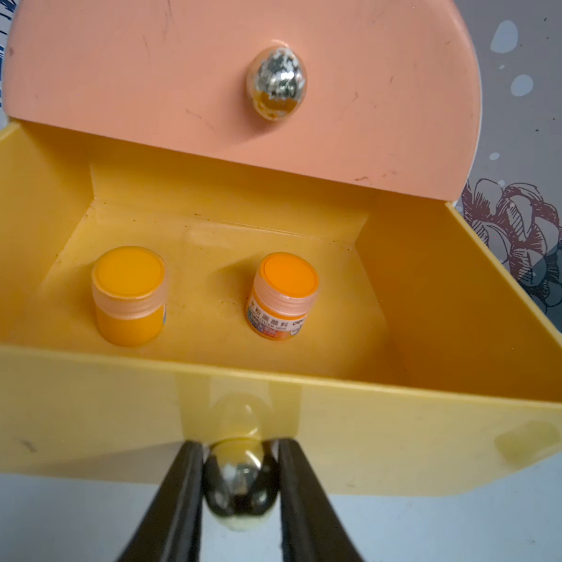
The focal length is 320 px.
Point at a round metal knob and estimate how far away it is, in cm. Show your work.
Pixel: (275, 75)
Endpoints: (249, 96), (304, 68)
Size in pixels = √((304 − 249)² + (96 − 68)²) = 62 px
Actual size ≈ 2.1 cm
Distance from the camera = focal length × actual size / size in pixels = 320 × 2.1 / 62 = 10.8 cm
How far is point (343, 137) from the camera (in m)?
0.13
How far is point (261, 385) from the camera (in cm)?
8.2
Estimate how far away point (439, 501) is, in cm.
23.2
